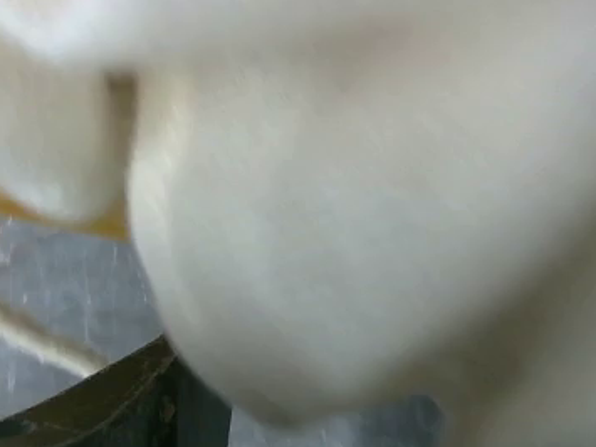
distance camera pixel column 86, row 415
Options: 8.6 cm | 4.4 cm | 2.3 cm | 16.8 cm
Answer: 8.6 cm
distance camera pixel column 145, row 310
Options: 21.7 cm | 42.3 cm
Answer: 21.7 cm
distance camera pixel column 15, row 247
Options: 26.9 cm | 19.2 cm
Answer: 26.9 cm
